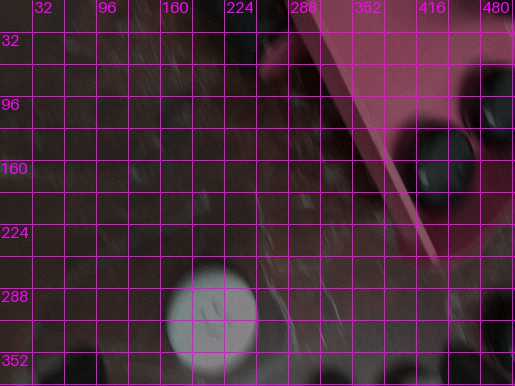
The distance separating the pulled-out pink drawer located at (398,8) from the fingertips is 188 mm.
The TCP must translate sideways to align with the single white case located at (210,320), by 33 mm to the left.
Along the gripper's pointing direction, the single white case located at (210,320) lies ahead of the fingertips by 70 mm.
